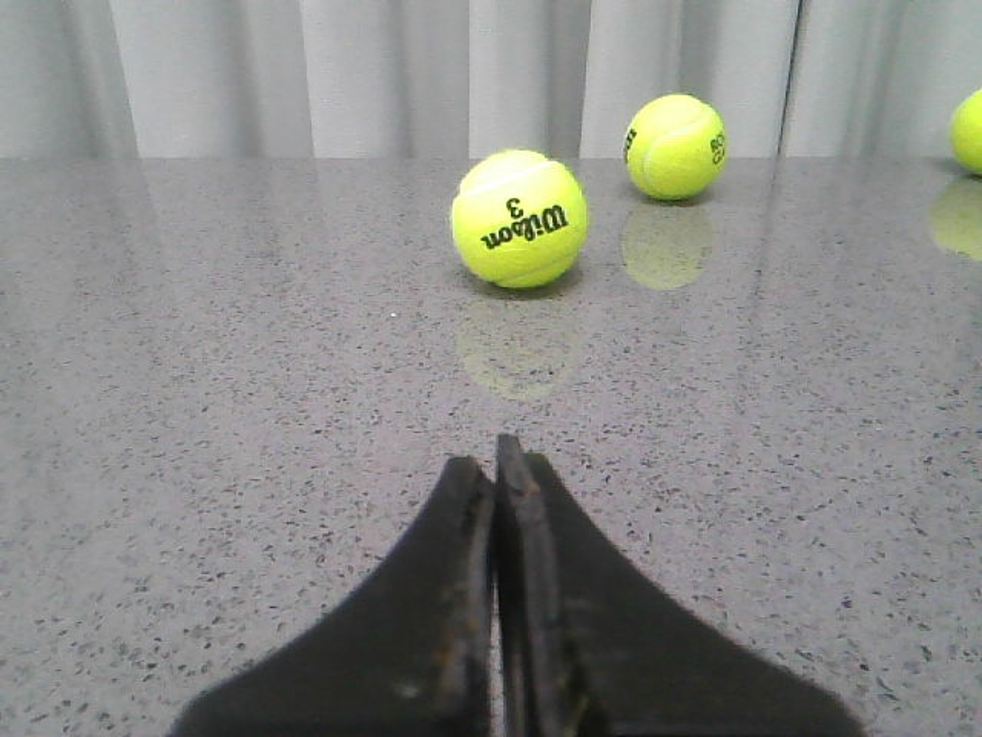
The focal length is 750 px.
Set the gripper width for the Wilson ball at (519, 215): how wide is it?
A) 9.6 centimetres
B) 13.7 centimetres
C) 6.8 centimetres
D) 19.4 centimetres
C)
What's the distance from my viewpoint to the Wilson ball at (519, 215)?
A) 35.8 centimetres
B) 23.7 centimetres
A)
